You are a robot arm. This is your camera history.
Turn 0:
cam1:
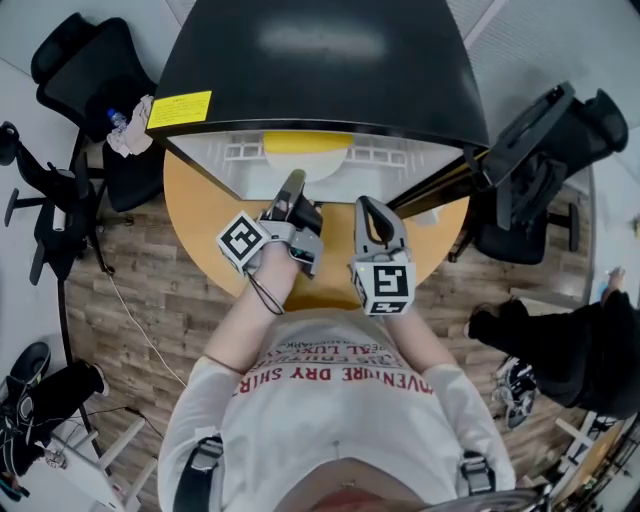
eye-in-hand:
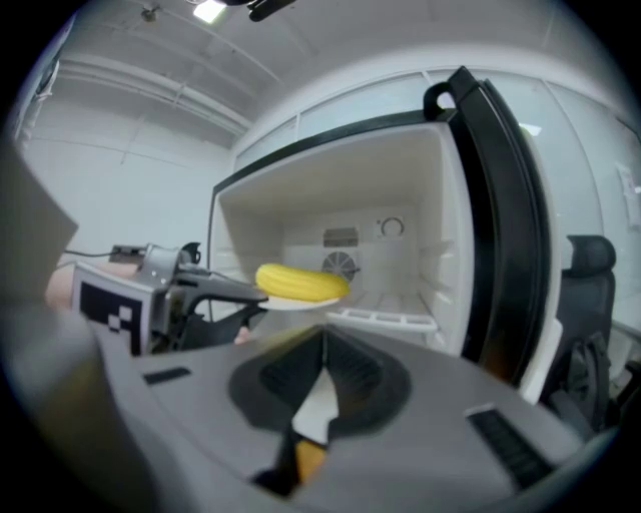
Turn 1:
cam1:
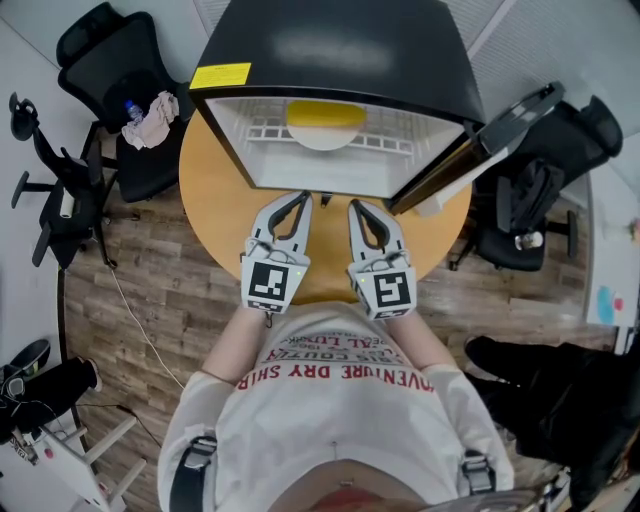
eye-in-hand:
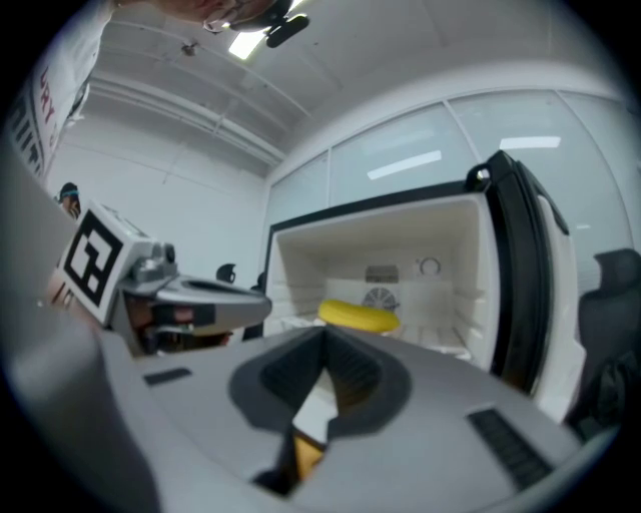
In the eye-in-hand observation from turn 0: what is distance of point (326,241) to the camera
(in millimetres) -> Point (326,241) sits about 362 mm away.
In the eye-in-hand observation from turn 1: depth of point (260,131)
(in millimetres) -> Looks like 1955 mm.
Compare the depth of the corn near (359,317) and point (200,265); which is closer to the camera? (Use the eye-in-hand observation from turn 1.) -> Looks like the corn near (359,317).
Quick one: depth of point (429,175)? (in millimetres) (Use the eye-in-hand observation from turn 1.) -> Its depth is about 690 mm.
